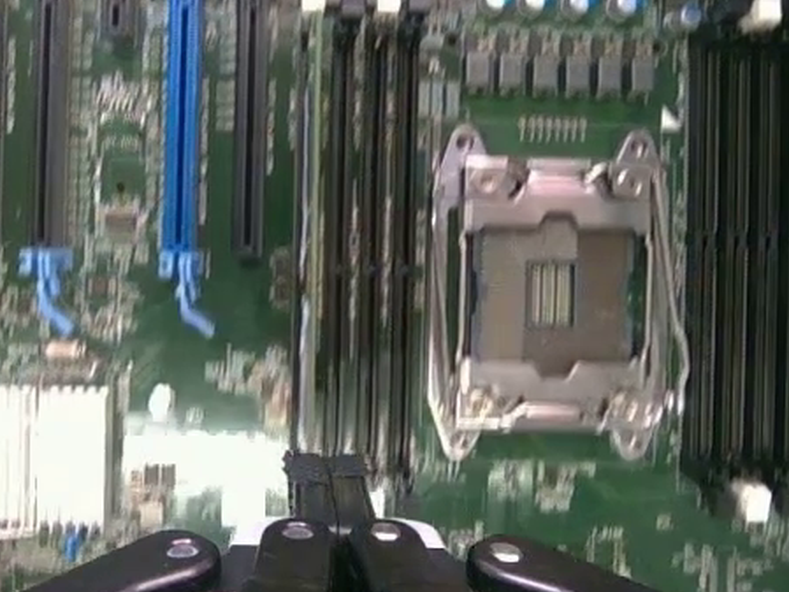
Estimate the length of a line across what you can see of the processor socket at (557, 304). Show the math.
Actual size ~ 8.5 cm
Edge pixels: (557, 158), (557, 431)
Size in pixels = 431 - 158 = 273 px
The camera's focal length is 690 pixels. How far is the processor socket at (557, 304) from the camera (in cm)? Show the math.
Distance = focal length * actual size / size in pixels = 690 * 8.5 / 273 = 21.5 cm
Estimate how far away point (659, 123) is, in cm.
22.0
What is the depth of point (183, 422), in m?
0.21
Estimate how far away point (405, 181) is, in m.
0.22
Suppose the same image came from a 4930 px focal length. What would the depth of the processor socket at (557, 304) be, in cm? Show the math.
Distance = focal length * actual size / size in pixels = 4930 * 8.5 / 273 = 153.5 cm
